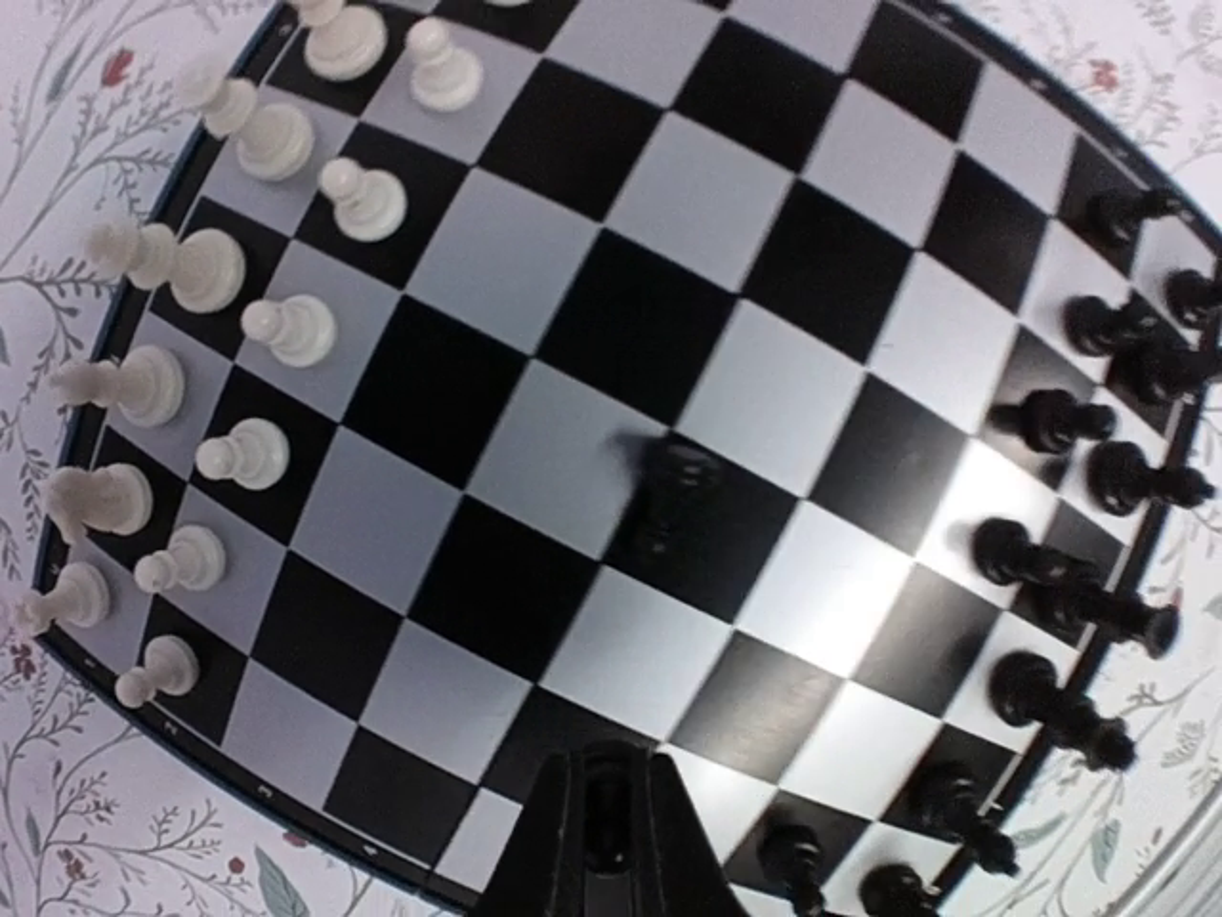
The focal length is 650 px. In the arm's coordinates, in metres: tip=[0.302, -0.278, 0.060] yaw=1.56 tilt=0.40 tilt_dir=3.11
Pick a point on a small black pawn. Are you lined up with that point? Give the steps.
Small black pawn: pixel (791, 854)
Where the gripper would land: (608, 779)
Error right in the image ≈ 0.046 m
Error up in the image ≈ -0.050 m
Image right, in the arm's axes = (cos(yaw), sin(yaw)) = (cos(1.56), sin(1.56)) = (0.011, 1.000)
Image up, in the arm's axes = (-sin(yaw), cos(yaw)) = (-1.000, 0.011)
Move = error right * image right + error up * image up = 0.046 * (0.011, 1.000) + (-0.050) * (-1.000, 0.011) = (0.051, 0.045) m
New position = tip + move = (0.302, -0.278) + (0.051, 0.045) = (0.353, -0.233) m
Length of the move = sqrt(0.051^2 + 0.045^2) = 0.068 m
Lined up (within 0.02 m)? 0.068 >= 0.02, so no
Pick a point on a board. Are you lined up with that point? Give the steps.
Board: pixel (753, 234)
Where the gripper would land: (608, 779)
Error right in the image ≈ 0.032 m
Error up in the image ≈ 0.096 m
Image right, in the arm's axes = (cos(yaw), sin(yaw)) = (cos(1.56), sin(1.56)) = (0.011, 1.000)
Image up, in the arm's axes = (-sin(yaw), cos(yaw)) = (-1.000, 0.011)
Move = error right * image right + error up * image up = 0.032 * (0.011, 1.000) + 0.096 * (-1.000, 0.011) = (-0.096, 0.033) m
New position = tip + move = (0.302, -0.278) + (-0.096, 0.033) = (0.206, -0.245) m
Length of the move = sqrt((-0.096)^2 + 0.033^2) = 0.102 m
Lined up (within 0.02 m)? 0.102 >= 0.02, so no
